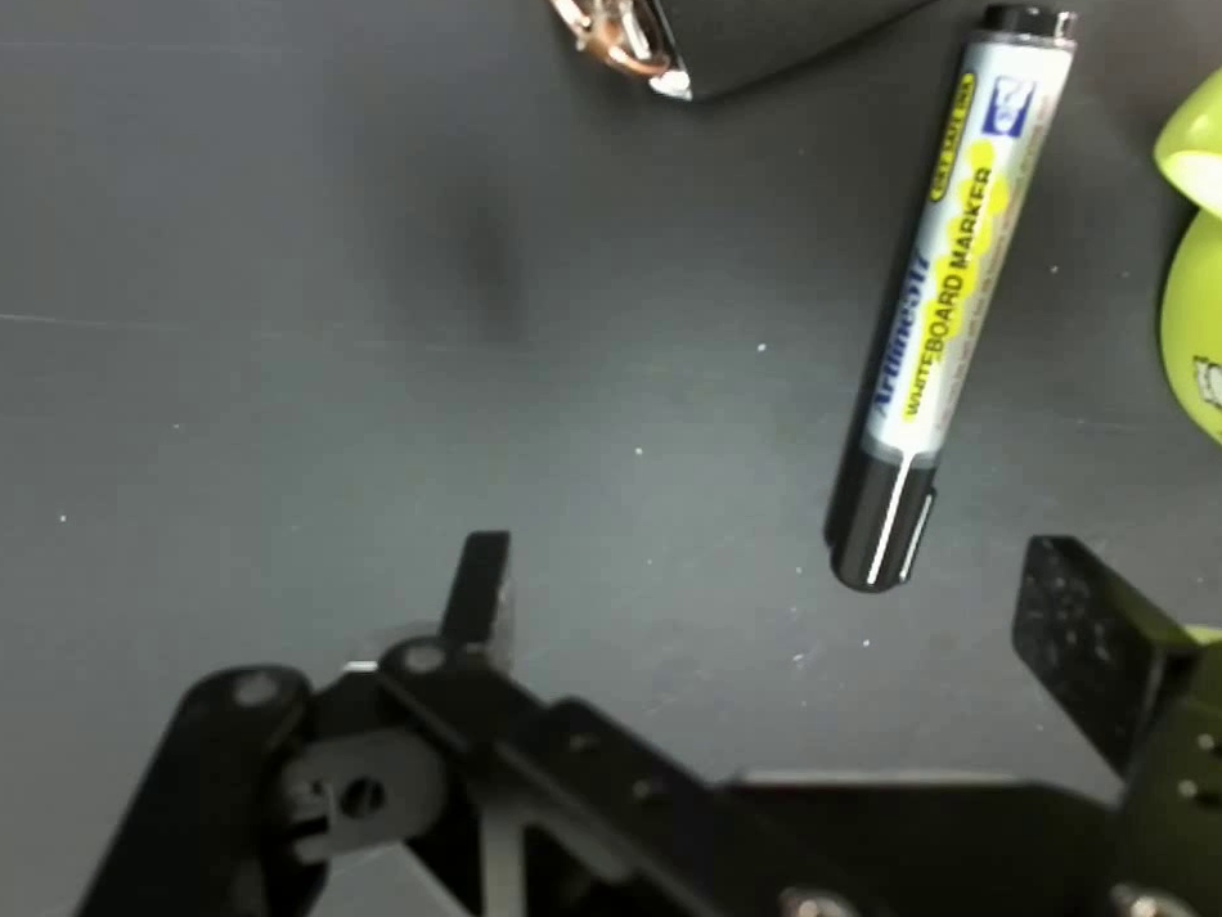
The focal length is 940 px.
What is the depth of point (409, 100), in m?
0.200
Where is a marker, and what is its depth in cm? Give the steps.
Pixel: (958, 273)
Opposite edges: (899, 282), (987, 310)
Span in the image = √((987 − 899)² + (310 − 282)²) = 92 px
Physical span ≈ 1.9 cm
Distance = focal length × physical span ÷ span in the image = 940 × 1.9 ÷ 92 = 19.4 cm
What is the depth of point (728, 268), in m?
0.212
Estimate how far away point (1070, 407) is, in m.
0.223
